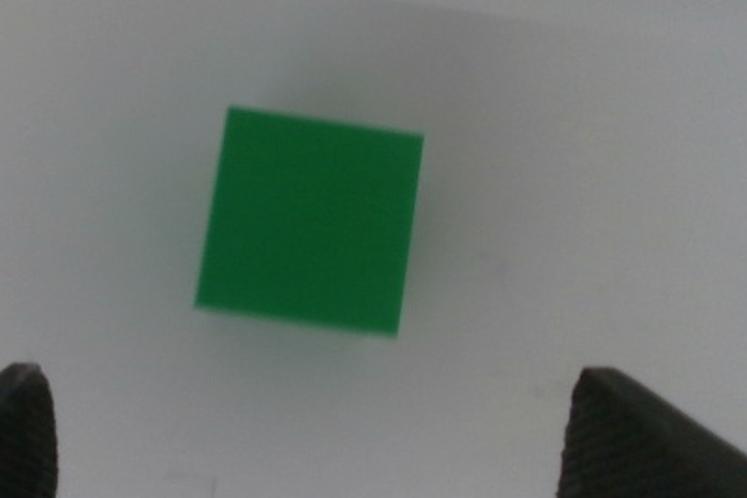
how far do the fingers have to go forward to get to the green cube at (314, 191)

~4 inches

